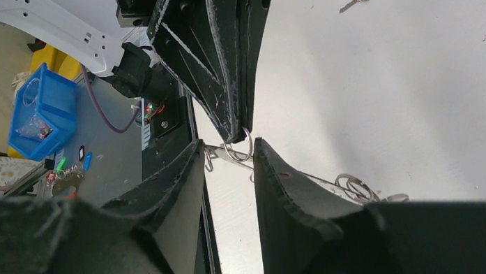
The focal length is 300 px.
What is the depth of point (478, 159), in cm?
29.1
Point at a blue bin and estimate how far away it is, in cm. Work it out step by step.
Pixel: (47, 95)
Edges: (19, 152), (67, 79)
Size in the image = sqrt((67 - 19)^2 + (152 - 79)^2) = 87 px
True size ≈ 24.6 cm
Depth = focal length * true size / size in the image = 300 * 24.6 / 87 = 84.8 cm
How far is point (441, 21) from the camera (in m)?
0.36
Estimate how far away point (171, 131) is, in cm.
58.8
